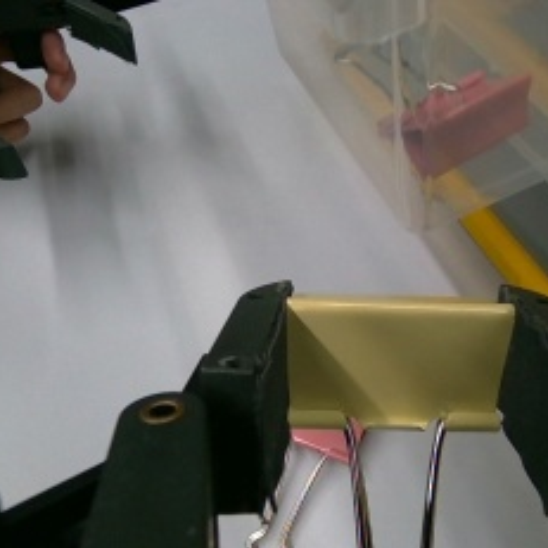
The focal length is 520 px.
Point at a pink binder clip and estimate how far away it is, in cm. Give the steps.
Location: (470, 112)
Edge pixels: (404, 146), (529, 83)
Apparent span = √((529 − 404)² + (146 − 83)²) = 140 px
Actual span ≈ 3.3 cm
Distance = focal length × actual span ÷ apparent span = 520 × 3.3 ÷ 140 = 12.3 cm
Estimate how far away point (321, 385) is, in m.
0.088
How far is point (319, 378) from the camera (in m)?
0.088
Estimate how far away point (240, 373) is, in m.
0.066
